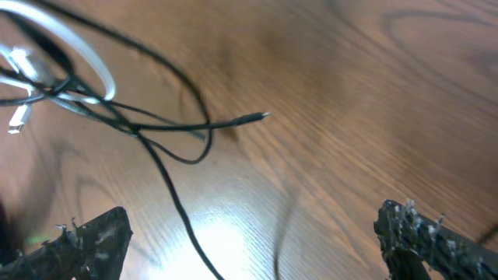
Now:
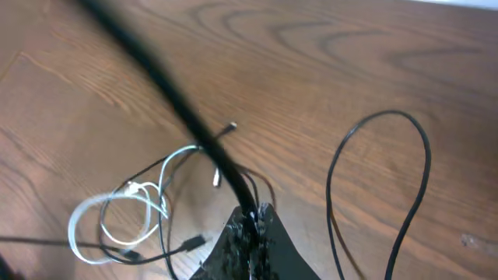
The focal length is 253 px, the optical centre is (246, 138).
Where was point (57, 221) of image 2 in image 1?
[43, 158]
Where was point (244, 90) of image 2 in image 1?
[271, 61]
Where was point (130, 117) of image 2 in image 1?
[136, 63]
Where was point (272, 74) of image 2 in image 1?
[311, 48]
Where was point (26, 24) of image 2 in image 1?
out of view
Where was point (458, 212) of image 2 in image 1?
out of view
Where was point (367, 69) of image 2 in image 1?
[438, 68]
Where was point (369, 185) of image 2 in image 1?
hidden
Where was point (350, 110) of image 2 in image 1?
[399, 117]
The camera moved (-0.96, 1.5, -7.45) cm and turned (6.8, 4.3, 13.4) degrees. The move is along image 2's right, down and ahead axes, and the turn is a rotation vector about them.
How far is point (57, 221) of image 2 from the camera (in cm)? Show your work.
In image 1: (43, 158)
Lens distortion: small
Without the rotation = (43, 158) rotated by (-6.8, -4.3, -13.4) degrees = (18, 245)
Shift in x = 18 - 57 = -39 px
Pixels from centre = 18 - 246 = -228 px
Depth = (focal length * move right - pixels from centre * move ahead) / shift = (253 * (-0.96) - (-228) * (-7.45)) / (-39) = (-242.88 - 1698.6) / (-39) = -1941.48 / (-39) = 49.8 cm
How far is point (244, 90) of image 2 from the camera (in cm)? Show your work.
In image 1: (271, 61)
Lens distortion: small
Without the rotation = (271, 61) rotated by (-6.8, -4.3, -13.4) degrees = (237, 91)
Shift in x = 237 - 244 = -7 px, too small to triangulate
Depth by eye ~ 43.7 cm
